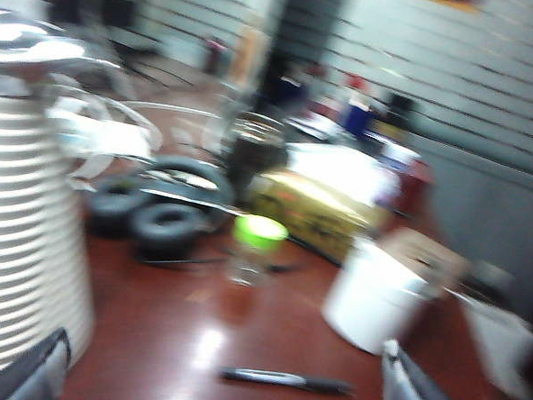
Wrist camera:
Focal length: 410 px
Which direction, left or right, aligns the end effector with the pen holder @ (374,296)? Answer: Right
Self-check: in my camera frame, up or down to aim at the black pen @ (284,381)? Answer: Down
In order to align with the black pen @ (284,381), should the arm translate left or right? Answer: Right
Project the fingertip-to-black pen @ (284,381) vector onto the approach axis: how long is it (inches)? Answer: About 7.7 in
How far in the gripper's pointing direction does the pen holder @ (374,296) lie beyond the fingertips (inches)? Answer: About 11.0 in
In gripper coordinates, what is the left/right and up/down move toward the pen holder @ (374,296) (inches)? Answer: Right: 5.1 in, down: 10.0 in
